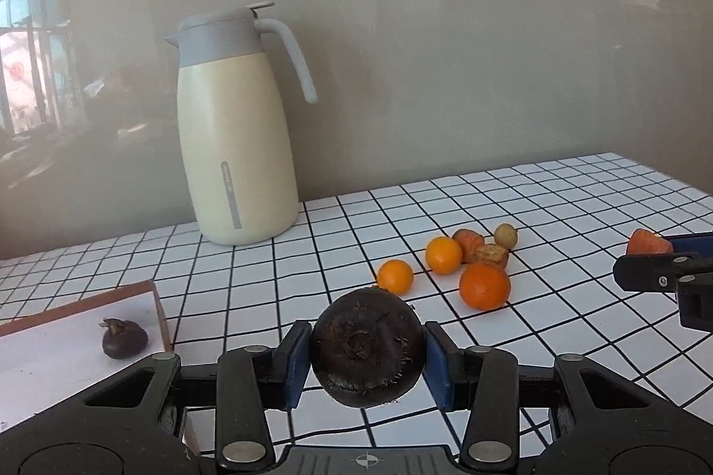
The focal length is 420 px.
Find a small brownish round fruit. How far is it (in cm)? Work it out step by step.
Pixel: (366, 345)
Edges: (351, 292), (382, 403)
Size in pixels = √((382 − 351)² + (403 − 292)²) = 115 px
True size ≈ 3.8 cm
Distance from the camera = focal length × true size / size in pixels = 420 × 3.8 / 115 = 13.9 cm
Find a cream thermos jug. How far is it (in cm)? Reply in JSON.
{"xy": [232, 125], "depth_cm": 43.1}
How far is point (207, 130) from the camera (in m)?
0.428
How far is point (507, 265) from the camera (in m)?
0.393
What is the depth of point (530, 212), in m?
0.495
